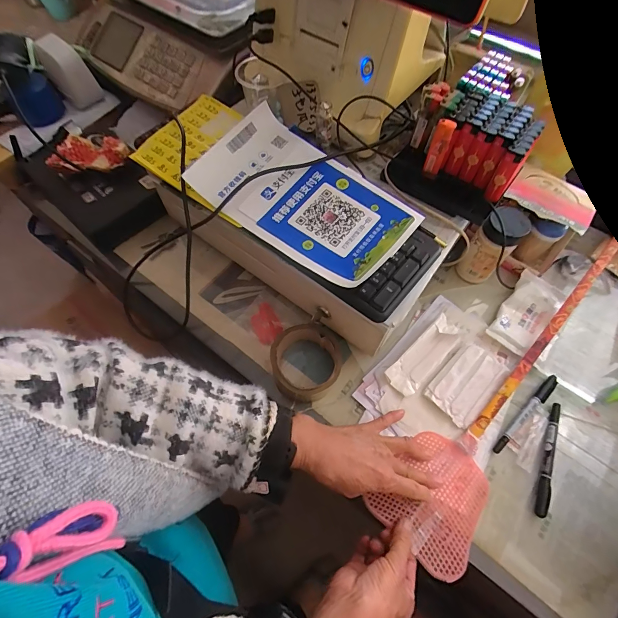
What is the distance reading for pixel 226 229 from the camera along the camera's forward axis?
1.468 feet

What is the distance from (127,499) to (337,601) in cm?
21.3

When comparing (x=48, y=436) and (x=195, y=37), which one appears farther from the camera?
(x=195, y=37)

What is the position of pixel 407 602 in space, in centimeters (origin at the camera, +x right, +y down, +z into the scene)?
(9.4, 28.0, 32.8)

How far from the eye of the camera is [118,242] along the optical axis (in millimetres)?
554

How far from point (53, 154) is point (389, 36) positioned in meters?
0.50

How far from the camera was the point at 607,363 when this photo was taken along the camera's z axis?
0.48 m

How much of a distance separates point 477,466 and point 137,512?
0.37m

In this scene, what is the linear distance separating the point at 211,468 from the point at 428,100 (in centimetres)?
48.8

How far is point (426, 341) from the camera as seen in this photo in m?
0.46

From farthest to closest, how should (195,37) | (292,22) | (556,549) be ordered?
(195,37)
(292,22)
(556,549)

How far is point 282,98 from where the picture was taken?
477 mm

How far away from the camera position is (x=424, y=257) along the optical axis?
1.283ft

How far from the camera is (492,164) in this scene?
0.41 meters

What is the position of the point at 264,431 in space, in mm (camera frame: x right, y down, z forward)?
(-41, 113, 316)

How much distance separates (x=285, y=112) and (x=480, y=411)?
49.1 cm

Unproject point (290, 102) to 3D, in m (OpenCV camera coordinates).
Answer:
(-0.026, -0.292, 0.486)

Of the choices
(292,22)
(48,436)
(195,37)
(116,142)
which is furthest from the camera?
(195,37)

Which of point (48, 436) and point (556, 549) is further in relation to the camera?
point (556, 549)

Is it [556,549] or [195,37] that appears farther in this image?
[195,37]

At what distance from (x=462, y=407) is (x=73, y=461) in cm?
40.5

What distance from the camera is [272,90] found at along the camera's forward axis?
1.506ft

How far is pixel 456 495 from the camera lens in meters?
0.40
